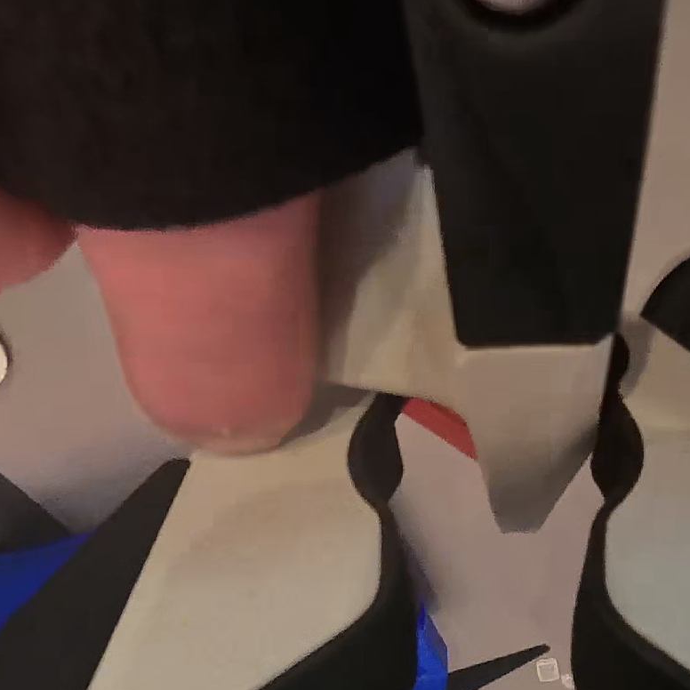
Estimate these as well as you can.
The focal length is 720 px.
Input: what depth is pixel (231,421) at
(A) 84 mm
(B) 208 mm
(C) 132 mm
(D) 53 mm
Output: (A) 84 mm
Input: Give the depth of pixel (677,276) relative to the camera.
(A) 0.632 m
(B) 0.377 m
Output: (B) 0.377 m
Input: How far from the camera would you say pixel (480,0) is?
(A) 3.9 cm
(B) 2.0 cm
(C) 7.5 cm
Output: (A) 3.9 cm
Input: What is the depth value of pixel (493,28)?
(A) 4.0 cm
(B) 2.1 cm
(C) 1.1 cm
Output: (A) 4.0 cm
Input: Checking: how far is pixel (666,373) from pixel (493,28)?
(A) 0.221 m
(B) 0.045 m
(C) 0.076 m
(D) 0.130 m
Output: (C) 0.076 m
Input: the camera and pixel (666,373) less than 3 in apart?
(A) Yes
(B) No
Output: (B) No
